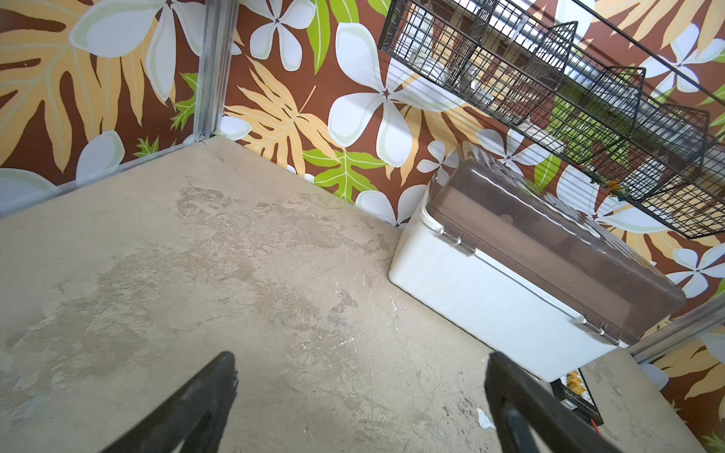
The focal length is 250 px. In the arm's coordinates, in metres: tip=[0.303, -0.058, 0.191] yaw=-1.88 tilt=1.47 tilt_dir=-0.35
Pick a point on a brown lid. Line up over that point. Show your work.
Brown lid: pixel (529, 275)
Where the gripper would land: below the picture
Offset right in the picture ≈ 0.272 m
Offset up in the picture ≈ 0.198 m
Picture right, in the arm's axes = (cos(yaw), sin(yaw)) = (cos(-1.88), sin(-1.88)) = (-0.304, -0.953)
Picture up, in the arm's axes = (-sin(yaw), cos(yaw)) = (0.953, -0.304)
Move = offset right × picture right + offset up × picture up = 0.272 × (-0.304, -0.953) + 0.198 × (0.953, -0.304) = (0.106, -0.319) m
New position = tip + move = (0.303, -0.058) + (0.106, -0.319) = (0.409, -0.377) m
Distance to move = √(0.106² + (-0.319)²) = 0.336 m
Lined up before the move (within 0.02 m)? 0.336 ≥ 0.02, so no
